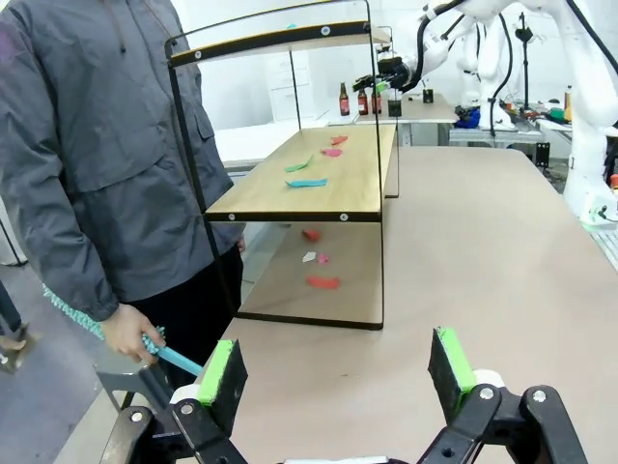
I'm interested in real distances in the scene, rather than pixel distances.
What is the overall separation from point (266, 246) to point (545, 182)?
1705 mm

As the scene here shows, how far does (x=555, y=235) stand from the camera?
1.779ft

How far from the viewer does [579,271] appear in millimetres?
449

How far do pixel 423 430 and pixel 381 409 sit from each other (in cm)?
4.9

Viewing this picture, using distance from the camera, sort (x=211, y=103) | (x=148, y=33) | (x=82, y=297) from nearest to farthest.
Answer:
(x=82, y=297) → (x=148, y=33) → (x=211, y=103)

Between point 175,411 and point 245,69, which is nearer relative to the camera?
point 175,411

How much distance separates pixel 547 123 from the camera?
1774 mm

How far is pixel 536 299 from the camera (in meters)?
0.418

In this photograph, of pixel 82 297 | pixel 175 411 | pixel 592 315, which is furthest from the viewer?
pixel 82 297

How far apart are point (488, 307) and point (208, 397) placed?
1.368ft

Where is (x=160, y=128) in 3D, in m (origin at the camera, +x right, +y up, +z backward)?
(-0.254, 0.193, -0.511)

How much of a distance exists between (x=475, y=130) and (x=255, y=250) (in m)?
1.537

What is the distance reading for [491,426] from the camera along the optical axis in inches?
3.41

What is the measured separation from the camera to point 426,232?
60.6cm

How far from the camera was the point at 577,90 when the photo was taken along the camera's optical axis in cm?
67.1

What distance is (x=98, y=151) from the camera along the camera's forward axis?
0.445 meters

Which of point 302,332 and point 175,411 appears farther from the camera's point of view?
point 302,332

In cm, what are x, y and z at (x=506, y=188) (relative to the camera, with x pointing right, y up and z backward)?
(44.8, 13.7, -73.5)

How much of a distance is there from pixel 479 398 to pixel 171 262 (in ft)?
1.921

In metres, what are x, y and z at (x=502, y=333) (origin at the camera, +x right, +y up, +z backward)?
(0.230, -0.107, -0.381)

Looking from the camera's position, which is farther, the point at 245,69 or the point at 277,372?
the point at 245,69

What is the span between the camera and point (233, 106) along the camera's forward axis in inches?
104.95

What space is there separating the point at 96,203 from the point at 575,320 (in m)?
0.715
